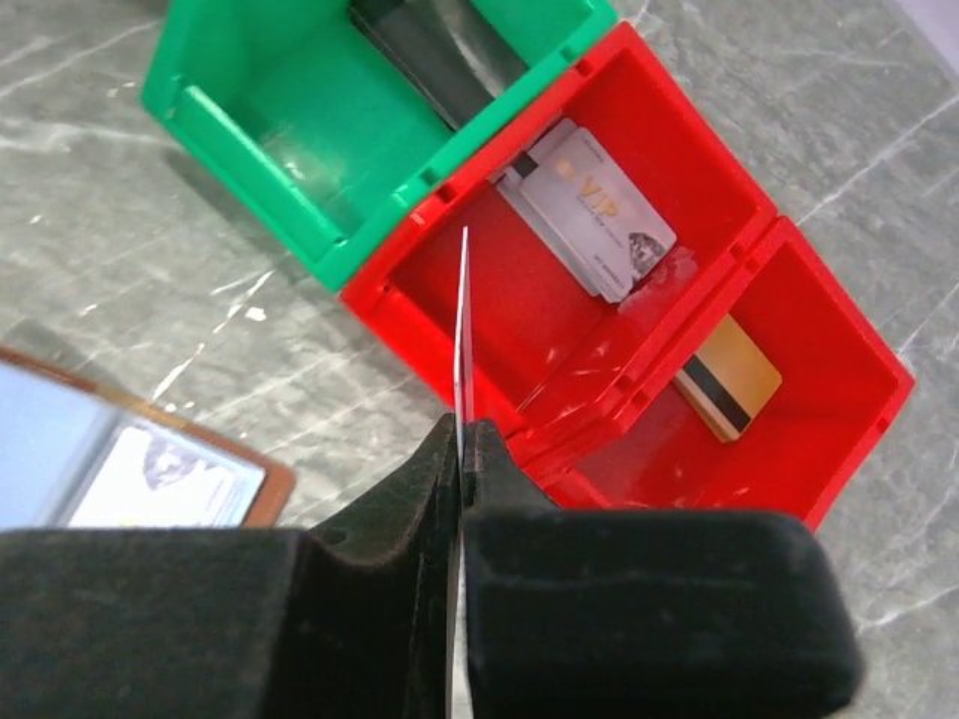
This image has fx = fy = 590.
[request] Sorting detections by x descending, would the gold card near (727, 375) come after or before an object sitting exactly at the image centre?
[reply] before
[request] If the robot kept only the right half of the image, would the gold card near (727, 375) still be visible?
[reply] yes
[request] Does a band rising from the image's bottom edge touch the white VIP card near (592, 210) before it touches the gold card near (727, 375)?
[reply] no
